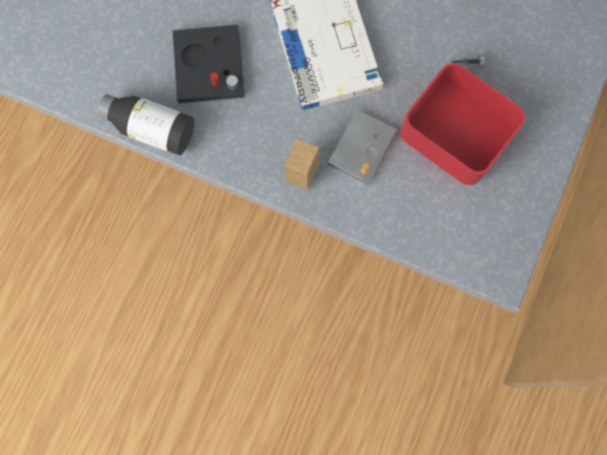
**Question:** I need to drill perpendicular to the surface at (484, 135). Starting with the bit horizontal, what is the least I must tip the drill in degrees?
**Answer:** 90°

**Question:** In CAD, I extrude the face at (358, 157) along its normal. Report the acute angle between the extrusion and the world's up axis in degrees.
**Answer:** 0°

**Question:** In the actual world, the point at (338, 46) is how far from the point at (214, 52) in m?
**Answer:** 0.15 m

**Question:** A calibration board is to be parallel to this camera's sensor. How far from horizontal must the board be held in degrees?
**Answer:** 12°

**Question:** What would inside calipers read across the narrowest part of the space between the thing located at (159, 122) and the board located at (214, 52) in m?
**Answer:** 0.02 m

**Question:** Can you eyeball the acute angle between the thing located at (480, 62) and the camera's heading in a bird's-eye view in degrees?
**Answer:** 87°

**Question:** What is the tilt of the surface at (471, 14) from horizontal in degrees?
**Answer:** 0°

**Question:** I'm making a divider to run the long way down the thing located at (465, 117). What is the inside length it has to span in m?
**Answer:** 0.11 m

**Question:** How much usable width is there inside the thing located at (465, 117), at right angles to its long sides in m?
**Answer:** 0.09 m

